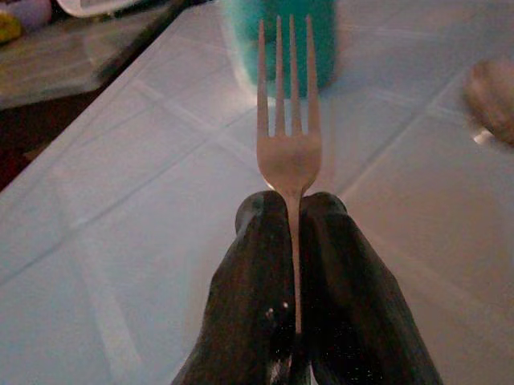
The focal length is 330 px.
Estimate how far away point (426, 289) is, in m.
0.114
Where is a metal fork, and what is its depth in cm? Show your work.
Location: (287, 160)
Endpoints: (263, 175), (316, 175)
Span in pixels = 316 - 263 = 53 px
Physical span ≈ 1.8 cm
Depth = focal length * physical span / span in pixels = 330 * 1.8 / 53 = 11.2 cm
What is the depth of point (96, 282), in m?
0.152
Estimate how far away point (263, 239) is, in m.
0.070
